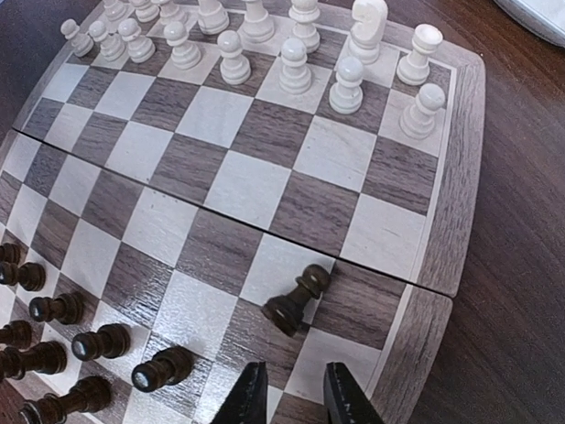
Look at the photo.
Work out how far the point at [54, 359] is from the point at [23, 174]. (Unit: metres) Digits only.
0.113
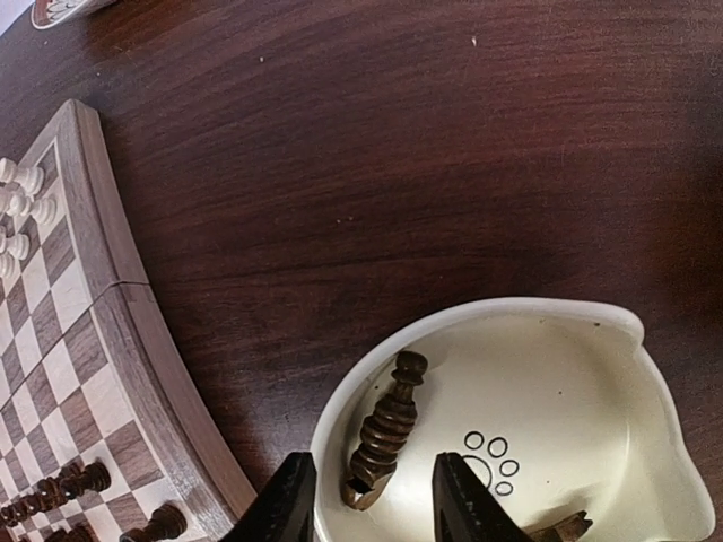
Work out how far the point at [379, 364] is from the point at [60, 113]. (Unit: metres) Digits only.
0.250
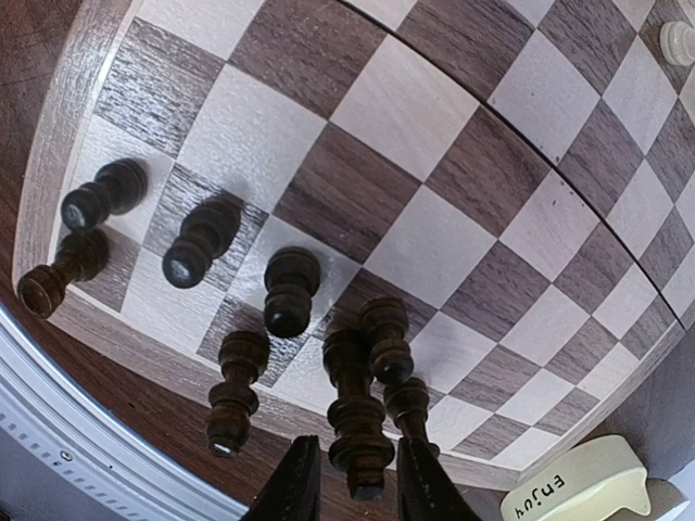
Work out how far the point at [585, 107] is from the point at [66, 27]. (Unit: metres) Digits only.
0.155
